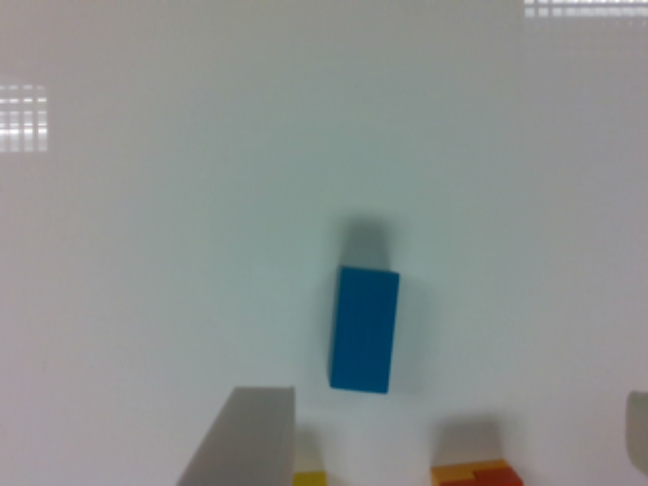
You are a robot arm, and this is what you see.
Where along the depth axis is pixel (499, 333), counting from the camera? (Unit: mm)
335 mm.
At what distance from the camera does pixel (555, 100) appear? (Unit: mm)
331 mm.
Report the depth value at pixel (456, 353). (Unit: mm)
335 mm.
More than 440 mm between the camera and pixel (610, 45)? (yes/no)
No.
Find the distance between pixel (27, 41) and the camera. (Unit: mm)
327 mm.
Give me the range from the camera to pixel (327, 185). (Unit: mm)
332 mm.
